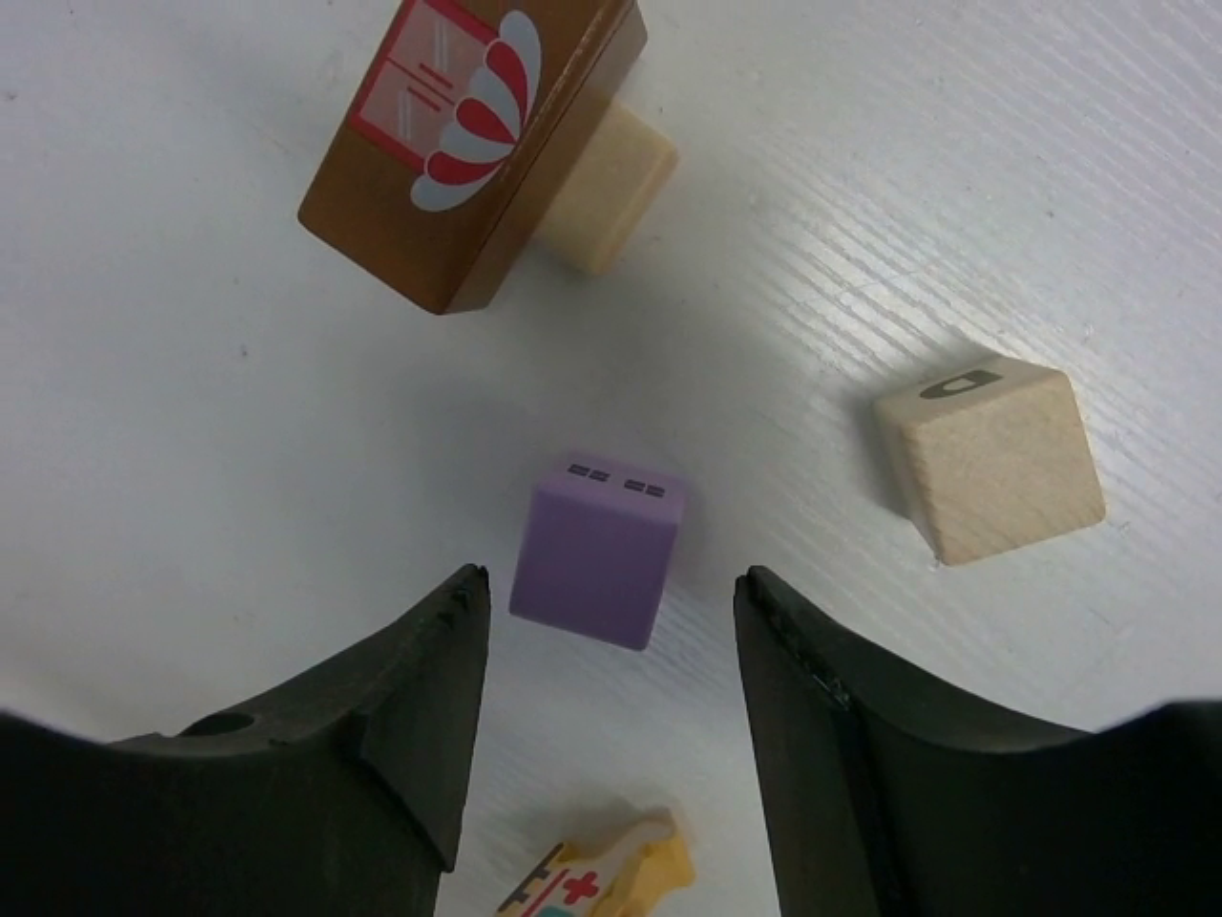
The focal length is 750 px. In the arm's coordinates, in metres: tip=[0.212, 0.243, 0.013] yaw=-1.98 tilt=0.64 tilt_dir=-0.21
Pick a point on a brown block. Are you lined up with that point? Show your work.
Brown block: pixel (482, 100)
Spot straight below the gripper: (612, 576)
Gap right in the image: about -0.016 m
Gap up in the image: about 0.086 m
Image right, in the arm's axes = (cos(yaw), sin(yaw)) = (cos(-1.98), sin(-1.98)) = (-0.398, -0.917)
Image up, in the arm's axes = (-sin(yaw), cos(yaw)) = (0.917, -0.398)
Move = gap right * image right + gap up * image up = -0.016 * (-0.398, -0.917) + 0.086 * (0.917, -0.398) = (0.085, -0.020) m
Target = tip + move = (0.212, 0.243) + (0.085, -0.020) = (0.297, 0.223) m
Distance to move = sqrt(0.085^2 + (-0.020)^2) = 0.087 m
Lined up (within 0.02 m)? 0.087 >= 0.02, so no
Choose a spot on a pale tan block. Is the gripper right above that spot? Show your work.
Pale tan block: pixel (625, 163)
Spot straight below the gripper: (612, 576)
Gap right in the image: about 0.002 m
Gap up in the image: about 0.081 m
Image right, in the arm's axes = (cos(yaw), sin(yaw)) = (cos(-1.98), sin(-1.98)) = (-0.398, -0.917)
Image up, in the arm's axes = (-sin(yaw), cos(yaw)) = (0.917, -0.398)
Move = gap right * image right + gap up * image up = 0.002 * (-0.398, -0.917) + 0.081 * (0.917, -0.398) = (0.073, -0.034) m
Target = tip + move = (0.212, 0.243) + (0.073, -0.034) = (0.285, 0.209) m
Distance to move = sqrt(0.073^2 + (-0.034)^2) = 0.081 m
Lined up (within 0.02 m)? 0.081 >= 0.02, so no
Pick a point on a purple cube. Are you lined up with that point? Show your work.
Purple cube: pixel (604, 516)
Spot straight below the gripper: (612, 576)
Gap right in the image: about -0.002 m
Gap up in the image: about 0.012 m
Image right, in the arm's axes = (cos(yaw), sin(yaw)) = (cos(-1.98), sin(-1.98)) = (-0.398, -0.917)
Image up, in the arm's axes = (-sin(yaw), cos(yaw)) = (0.917, -0.398)
Move = gap right * image right + gap up * image up = -0.002 * (-0.398, -0.917) + 0.012 * (0.917, -0.398) = (0.012, -0.003) m
Target = tip + move = (0.212, 0.243) + (0.012, -0.003) = (0.224, 0.240) m
Distance to move = sqrt(0.012^2 + (-0.003)^2) = 0.012 m
Lined up (within 0.02 m)? 0.012 < 0.02, so yes
